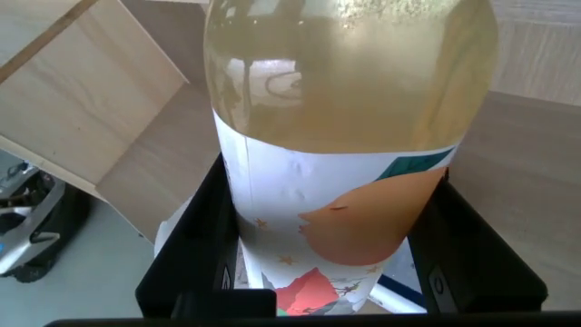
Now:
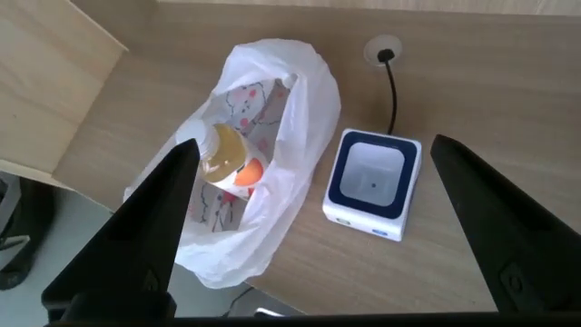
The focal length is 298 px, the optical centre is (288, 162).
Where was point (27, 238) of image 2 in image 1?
[57, 236]
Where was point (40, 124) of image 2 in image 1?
[97, 139]
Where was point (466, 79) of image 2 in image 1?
[529, 167]
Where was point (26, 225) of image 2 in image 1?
[61, 223]
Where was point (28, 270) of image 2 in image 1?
[50, 266]
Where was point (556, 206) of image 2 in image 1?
out of view
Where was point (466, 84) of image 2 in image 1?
[529, 173]
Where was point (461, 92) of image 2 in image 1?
[523, 180]
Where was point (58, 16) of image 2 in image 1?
[137, 47]
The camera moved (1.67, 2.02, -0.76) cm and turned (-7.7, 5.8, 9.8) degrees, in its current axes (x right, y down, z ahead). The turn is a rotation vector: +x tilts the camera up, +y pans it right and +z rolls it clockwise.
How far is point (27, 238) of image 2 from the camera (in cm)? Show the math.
Match in image 1: (57, 236)
Lens distortion: small
Without the rotation = (57, 236) rotated by (7.7, -5.8, -9.8) degrees = (28, 242)
Parallax in y = 242 − 238 = 4 px, too small to triangulate
Estimated depth ≈ 152.3 cm
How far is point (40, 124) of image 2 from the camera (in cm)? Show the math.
Match in image 1: (97, 139)
Lens distortion: small
Without the rotation = (97, 139) rotated by (7.7, -5.8, -9.8) degrees = (44, 134)
Parallax in y = 134 − 124 = 10 px
Pixels from centre = 134 − 162 = -28 px
Depth = (focal length × move down − pixels from centre × move ahead) / parallax = (298 × 2.02 − (-28) × (-0.76)) / 10 = (601.96 − 21.28) / 10 = 580.68 / 10 = 58.1 cm
